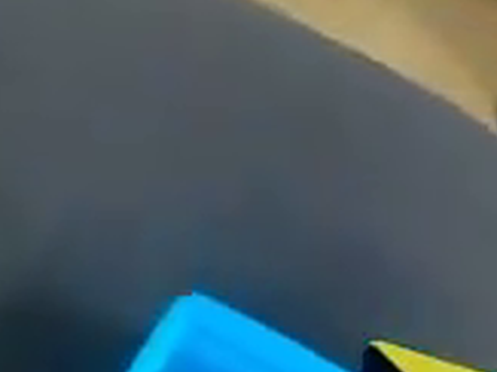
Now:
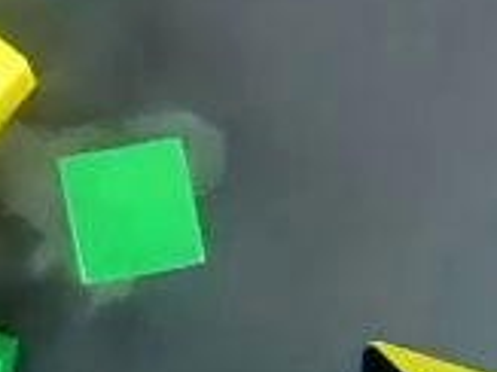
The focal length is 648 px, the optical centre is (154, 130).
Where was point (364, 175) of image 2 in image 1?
out of view
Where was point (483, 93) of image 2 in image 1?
[66, 134]
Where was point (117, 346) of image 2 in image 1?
out of view
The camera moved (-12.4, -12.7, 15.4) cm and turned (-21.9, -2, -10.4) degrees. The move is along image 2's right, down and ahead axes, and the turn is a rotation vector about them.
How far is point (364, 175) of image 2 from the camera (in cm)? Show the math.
Match in image 1: out of view, so can't triangulate
Depth ≈ 17.4 cm
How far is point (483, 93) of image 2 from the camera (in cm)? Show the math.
Match in image 1: (66, 134)
Lens distortion: too large to triangulate
Depth ≈ 17.9 cm
